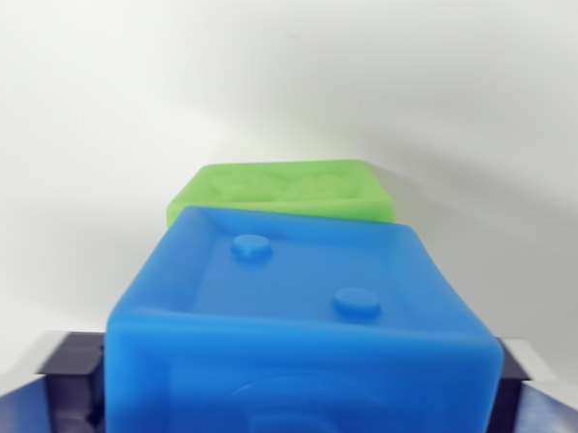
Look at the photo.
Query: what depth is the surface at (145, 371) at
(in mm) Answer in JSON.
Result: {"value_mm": 71}
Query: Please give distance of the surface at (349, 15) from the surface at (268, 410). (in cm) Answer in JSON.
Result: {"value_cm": 12.0}
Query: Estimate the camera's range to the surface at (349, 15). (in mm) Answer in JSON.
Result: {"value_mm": 150}
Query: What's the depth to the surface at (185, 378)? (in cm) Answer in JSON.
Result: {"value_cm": 7.1}
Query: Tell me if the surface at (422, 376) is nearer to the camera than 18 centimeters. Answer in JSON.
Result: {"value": true}
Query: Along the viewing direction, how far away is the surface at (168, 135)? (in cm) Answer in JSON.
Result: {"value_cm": 16.1}
